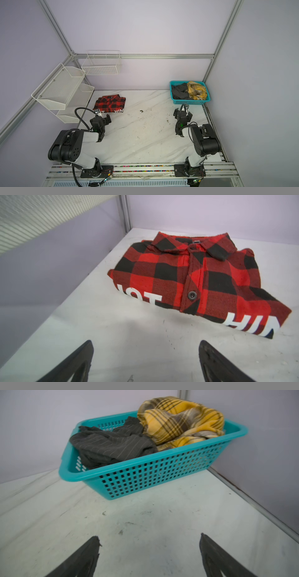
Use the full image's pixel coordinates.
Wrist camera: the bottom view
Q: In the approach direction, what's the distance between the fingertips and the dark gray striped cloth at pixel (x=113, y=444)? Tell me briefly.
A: Around 0.16 metres forward.
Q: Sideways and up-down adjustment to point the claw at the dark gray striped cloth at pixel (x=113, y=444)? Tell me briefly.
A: Translate 0.07 metres left and 0.05 metres up.
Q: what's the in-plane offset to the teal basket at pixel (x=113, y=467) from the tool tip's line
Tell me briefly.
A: Move the gripper 0.05 metres left and 0.03 metres up.
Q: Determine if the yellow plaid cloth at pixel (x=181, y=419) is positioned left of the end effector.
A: No.
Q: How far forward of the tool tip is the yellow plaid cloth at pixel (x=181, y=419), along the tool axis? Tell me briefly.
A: Roughly 0.22 metres.
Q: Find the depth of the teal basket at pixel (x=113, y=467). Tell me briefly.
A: About 0.16 metres.
